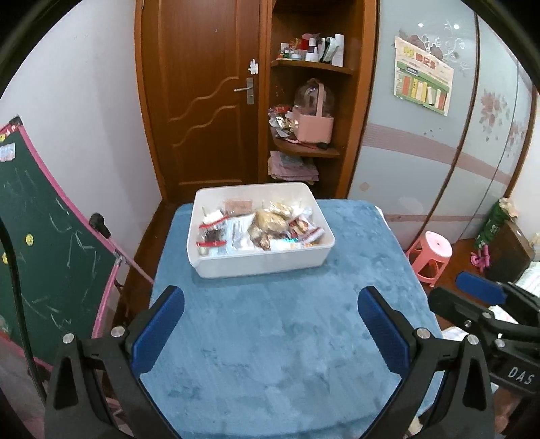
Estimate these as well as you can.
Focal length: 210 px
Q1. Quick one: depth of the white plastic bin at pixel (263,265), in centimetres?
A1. 43.5 cm, roughly.

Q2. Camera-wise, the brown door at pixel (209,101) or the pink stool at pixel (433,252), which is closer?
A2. That's the pink stool.

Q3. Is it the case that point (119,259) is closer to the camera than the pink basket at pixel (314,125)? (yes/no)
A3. Yes.

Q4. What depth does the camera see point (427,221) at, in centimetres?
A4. About 117.9 cm from the camera.

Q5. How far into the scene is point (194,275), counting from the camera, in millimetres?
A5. About 452 mm.

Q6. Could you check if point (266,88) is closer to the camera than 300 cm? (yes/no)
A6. Yes.

